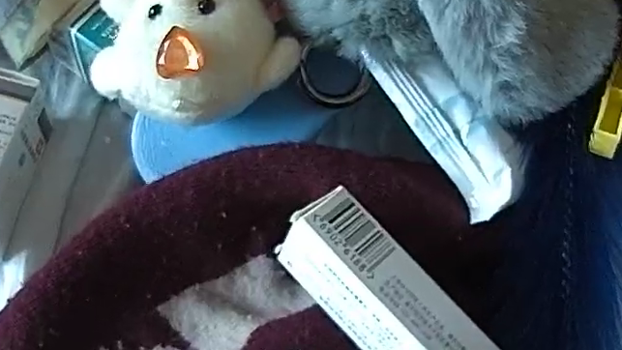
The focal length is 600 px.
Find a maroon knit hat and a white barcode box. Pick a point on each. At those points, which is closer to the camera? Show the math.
Maroon knit hat: pixel (217, 330), depth ≈ 17.2 cm
White barcode box: pixel (391, 310), depth ≈ 14.8 cm
Comparison: 14.8 < 17.2
Answer: white barcode box
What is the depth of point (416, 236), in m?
0.173
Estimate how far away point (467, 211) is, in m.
0.182
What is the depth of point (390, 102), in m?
0.198
